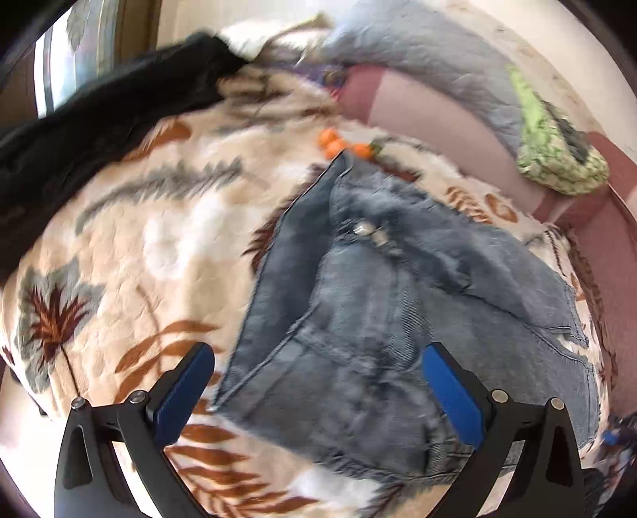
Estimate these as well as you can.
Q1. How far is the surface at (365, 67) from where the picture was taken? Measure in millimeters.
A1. 466mm

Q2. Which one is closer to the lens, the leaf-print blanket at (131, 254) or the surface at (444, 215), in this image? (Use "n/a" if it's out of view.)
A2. The leaf-print blanket at (131, 254)

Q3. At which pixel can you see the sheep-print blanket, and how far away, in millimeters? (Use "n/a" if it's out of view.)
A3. n/a

